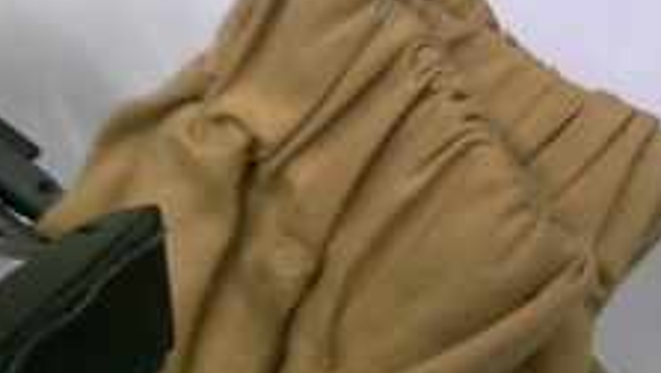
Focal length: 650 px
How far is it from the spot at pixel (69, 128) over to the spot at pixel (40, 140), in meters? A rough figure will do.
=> Approx. 0.01 m.
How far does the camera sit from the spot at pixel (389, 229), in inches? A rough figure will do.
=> Approx. 4 in.
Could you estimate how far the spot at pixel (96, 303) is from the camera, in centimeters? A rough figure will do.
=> Approx. 7 cm.
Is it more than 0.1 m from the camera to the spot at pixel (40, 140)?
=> Yes.
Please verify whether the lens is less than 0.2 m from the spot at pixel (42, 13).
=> No.
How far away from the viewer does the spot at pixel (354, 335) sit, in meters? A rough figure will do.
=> Approx. 0.11 m.
